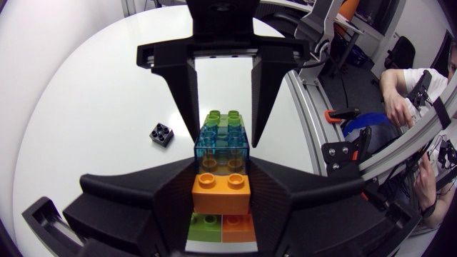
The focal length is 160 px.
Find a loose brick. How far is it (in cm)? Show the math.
Position in the image: (162, 133)
Opposite edges: (156, 143), (167, 126)
Apparent span = √((167 − 156)² + (143 − 126)²) = 20 px
Physical span ≈ 3.6 cm
Depth = focal length × physical span / apparent span = 160 × 3.6 / 20 = 28.8 cm
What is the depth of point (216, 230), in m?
0.086
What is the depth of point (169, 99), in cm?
33.7
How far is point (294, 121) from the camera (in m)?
0.327
